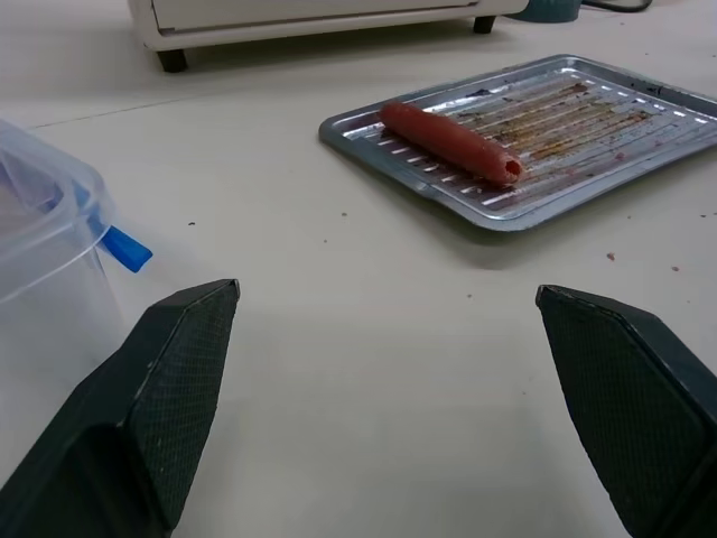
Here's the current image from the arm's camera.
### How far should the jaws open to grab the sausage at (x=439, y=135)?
Close to 1.8 centimetres.

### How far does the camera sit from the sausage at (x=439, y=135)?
Around 20.8 centimetres.

